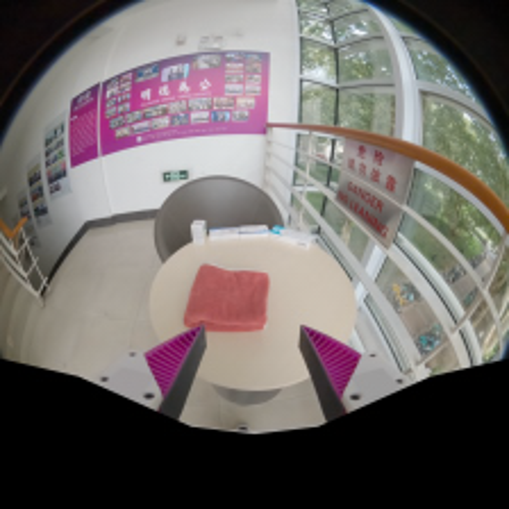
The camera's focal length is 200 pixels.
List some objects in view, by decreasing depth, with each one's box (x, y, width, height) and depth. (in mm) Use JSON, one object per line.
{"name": "gray chair", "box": [155, 175, 129, 86], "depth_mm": 1295}
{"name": "white toothpaste box", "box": [209, 227, 32, 14], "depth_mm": 729}
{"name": "white small box", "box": [191, 220, 16, 25], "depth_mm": 670}
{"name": "red folded towel", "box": [184, 264, 84, 68], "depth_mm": 445}

